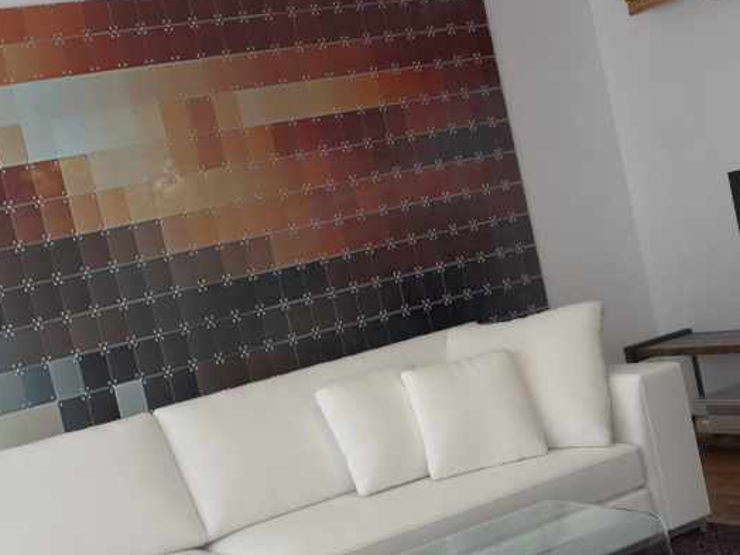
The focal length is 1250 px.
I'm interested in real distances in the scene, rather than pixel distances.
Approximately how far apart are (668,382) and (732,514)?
2.04 ft

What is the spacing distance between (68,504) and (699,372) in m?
3.16

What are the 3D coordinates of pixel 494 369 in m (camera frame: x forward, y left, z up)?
(4.13, -0.41, -0.30)

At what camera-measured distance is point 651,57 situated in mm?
5617

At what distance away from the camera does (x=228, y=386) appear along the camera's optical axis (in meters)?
4.89

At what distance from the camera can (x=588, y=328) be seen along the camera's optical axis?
13.9 feet

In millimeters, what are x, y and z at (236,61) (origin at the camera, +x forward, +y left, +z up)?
(5022, 528, 855)

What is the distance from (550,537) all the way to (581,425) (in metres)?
0.86

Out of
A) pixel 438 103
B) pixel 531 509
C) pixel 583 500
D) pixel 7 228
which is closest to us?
pixel 531 509

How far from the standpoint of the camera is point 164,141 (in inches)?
191

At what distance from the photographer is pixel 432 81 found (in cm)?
545

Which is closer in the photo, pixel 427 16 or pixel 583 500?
pixel 583 500

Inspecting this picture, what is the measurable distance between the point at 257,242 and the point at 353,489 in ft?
4.17

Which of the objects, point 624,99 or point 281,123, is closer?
point 281,123

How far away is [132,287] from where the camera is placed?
4.74m

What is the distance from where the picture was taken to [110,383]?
4.67 meters

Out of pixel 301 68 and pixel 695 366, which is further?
pixel 695 366

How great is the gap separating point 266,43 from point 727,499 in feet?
8.29

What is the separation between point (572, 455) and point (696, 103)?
83.2 inches

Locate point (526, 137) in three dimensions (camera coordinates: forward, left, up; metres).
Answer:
(5.67, -0.71, 0.63)

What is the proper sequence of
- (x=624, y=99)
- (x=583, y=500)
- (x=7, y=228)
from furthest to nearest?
(x=624, y=99)
(x=7, y=228)
(x=583, y=500)

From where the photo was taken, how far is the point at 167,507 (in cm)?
384

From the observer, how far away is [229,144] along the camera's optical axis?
16.3 feet
